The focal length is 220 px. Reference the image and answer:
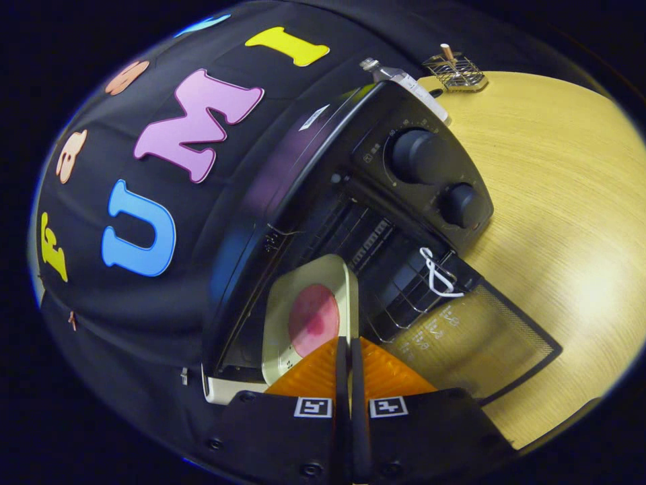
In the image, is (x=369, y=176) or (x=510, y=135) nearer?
(x=369, y=176)

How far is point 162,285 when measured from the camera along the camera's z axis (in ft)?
1.992

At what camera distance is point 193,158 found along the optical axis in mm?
502

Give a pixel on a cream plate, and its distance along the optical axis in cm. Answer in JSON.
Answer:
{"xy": [278, 317], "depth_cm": 22.2}

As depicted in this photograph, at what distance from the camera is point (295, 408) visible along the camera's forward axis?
58mm

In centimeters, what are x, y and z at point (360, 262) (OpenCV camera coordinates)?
(5.1, 3.1, 29.9)

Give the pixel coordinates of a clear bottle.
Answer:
[406,85]

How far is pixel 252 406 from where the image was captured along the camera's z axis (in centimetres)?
5.8

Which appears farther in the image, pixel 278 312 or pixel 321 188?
pixel 278 312

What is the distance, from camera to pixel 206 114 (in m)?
0.449

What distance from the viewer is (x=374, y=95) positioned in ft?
0.284

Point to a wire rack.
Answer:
[405,298]

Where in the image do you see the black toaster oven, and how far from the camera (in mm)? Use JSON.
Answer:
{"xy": [316, 169], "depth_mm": 102}

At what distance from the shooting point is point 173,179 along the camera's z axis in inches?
19.86

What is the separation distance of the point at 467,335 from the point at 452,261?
8.4cm

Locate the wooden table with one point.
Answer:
(570, 201)

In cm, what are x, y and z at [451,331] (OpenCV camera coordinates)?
(12.3, 9.9, 17.2)

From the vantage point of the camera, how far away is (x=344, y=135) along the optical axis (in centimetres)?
9.6

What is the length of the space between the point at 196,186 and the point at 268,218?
0.570 m

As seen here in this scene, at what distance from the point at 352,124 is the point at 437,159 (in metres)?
0.054

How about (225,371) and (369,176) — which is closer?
(369,176)

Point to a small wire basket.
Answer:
(455, 71)

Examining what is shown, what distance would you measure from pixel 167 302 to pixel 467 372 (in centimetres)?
87.0
